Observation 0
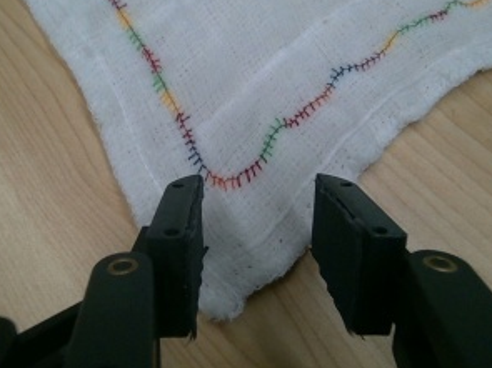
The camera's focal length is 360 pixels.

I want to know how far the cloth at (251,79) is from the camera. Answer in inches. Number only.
5.3
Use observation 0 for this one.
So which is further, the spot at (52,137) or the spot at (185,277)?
spot at (52,137)
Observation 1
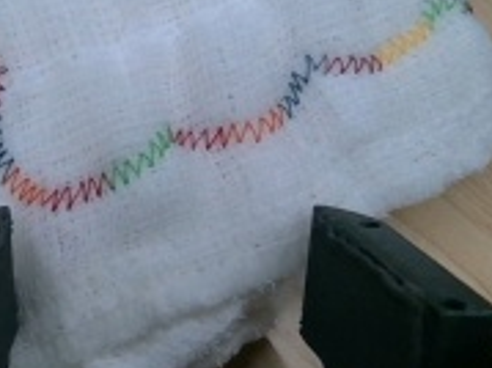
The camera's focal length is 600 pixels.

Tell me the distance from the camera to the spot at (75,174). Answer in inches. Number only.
4.1
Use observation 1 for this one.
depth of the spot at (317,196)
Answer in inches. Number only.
4.4
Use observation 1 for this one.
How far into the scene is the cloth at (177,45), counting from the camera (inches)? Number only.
4.5
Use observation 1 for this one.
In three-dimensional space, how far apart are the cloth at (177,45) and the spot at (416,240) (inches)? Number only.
2.6
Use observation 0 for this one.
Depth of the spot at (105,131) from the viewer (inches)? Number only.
4.9
